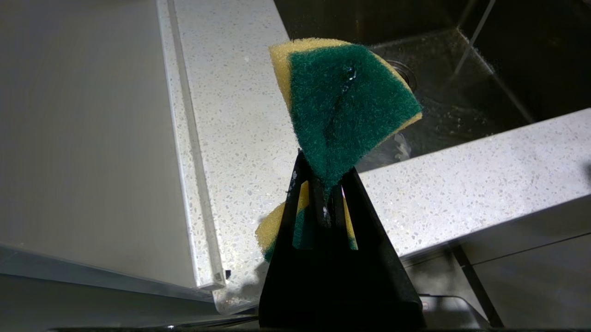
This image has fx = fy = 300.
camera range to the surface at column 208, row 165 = 34.4cm
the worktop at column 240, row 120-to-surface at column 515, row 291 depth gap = 45.6cm
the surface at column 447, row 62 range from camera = 66.8cm
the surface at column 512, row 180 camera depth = 32.7cm
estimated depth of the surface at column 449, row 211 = 31.2cm
